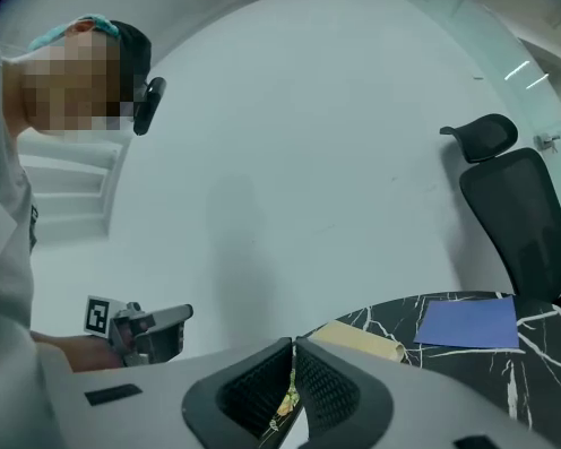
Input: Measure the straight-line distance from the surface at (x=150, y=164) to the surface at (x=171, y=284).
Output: The Euclidean distance from the surface at (x=150, y=164) to the surface at (x=171, y=284) measures 627 mm.
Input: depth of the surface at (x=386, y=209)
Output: The surface at (x=386, y=209) has a depth from the camera of 526 mm.
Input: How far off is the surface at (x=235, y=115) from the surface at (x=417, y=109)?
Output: The direct distance between the surface at (x=417, y=109) and the surface at (x=235, y=115) works out to 725 mm.
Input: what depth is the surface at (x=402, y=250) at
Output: The surface at (x=402, y=250) sits 507 mm from the camera.
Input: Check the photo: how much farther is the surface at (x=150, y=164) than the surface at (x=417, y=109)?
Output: Subtracting the depth of the surface at (x=417, y=109) from that of the surface at (x=150, y=164) gives 297 mm.
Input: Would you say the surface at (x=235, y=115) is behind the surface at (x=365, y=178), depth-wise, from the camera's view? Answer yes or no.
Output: yes
